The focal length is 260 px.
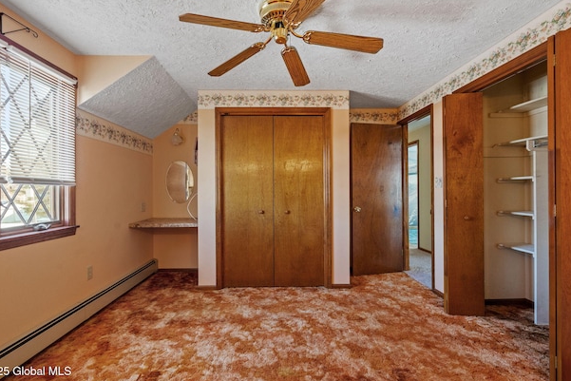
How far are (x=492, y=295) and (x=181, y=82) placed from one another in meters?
3.71

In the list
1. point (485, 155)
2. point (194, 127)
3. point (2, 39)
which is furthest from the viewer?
point (194, 127)

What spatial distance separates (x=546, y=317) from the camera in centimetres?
213

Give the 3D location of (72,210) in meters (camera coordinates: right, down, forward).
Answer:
(-1.73, 0.16, 2.06)

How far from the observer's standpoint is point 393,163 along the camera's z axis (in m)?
3.44

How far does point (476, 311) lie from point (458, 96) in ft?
6.12

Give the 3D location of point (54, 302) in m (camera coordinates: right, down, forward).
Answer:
(-1.68, 0.81, 1.84)

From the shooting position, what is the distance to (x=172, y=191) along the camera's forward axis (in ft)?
11.4

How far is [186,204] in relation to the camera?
349 cm

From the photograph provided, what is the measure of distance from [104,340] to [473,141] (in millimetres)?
3346

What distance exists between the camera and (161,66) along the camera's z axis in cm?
225

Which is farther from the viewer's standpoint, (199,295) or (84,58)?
(199,295)

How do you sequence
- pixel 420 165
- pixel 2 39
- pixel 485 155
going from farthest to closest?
pixel 420 165, pixel 485 155, pixel 2 39

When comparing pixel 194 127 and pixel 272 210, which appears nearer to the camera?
pixel 272 210

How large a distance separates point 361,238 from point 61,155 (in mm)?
3182

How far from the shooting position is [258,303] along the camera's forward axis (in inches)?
99.0

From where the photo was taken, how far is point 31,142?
1676 mm

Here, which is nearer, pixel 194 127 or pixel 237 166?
pixel 237 166

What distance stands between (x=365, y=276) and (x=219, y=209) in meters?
1.99

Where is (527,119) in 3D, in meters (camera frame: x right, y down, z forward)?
(2.29, -0.68, 2.50)

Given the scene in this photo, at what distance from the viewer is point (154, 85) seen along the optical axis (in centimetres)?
242

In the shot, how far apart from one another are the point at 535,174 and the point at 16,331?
3822 mm

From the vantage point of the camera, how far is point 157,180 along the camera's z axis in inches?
137
